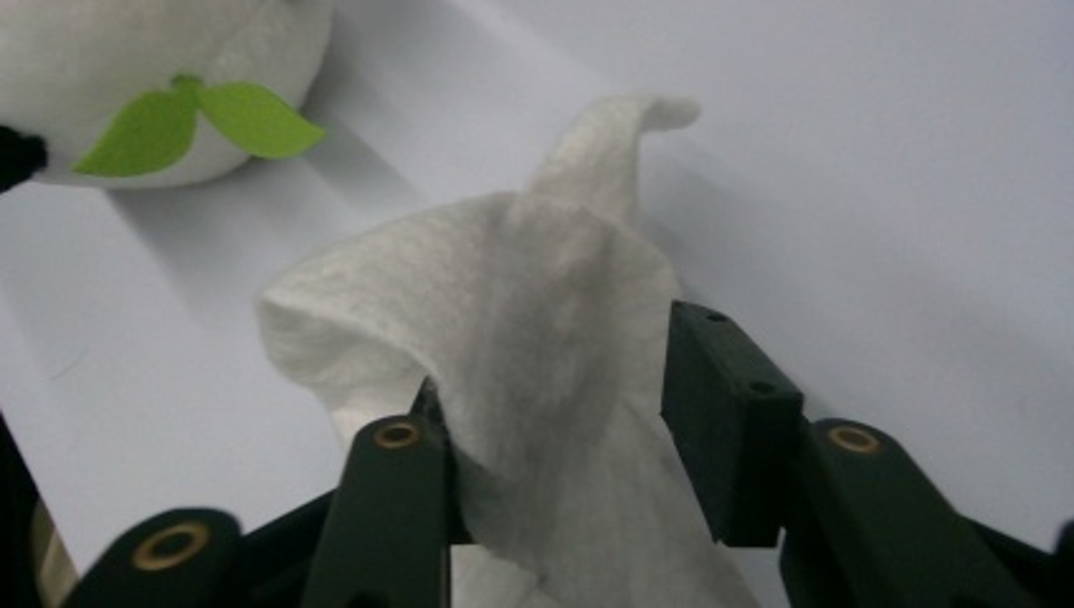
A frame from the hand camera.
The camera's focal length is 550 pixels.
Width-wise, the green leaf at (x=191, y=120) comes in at 1.8 cm.
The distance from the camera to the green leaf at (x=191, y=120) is 15.1 cm.
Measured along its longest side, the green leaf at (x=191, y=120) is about 3.4 cm.
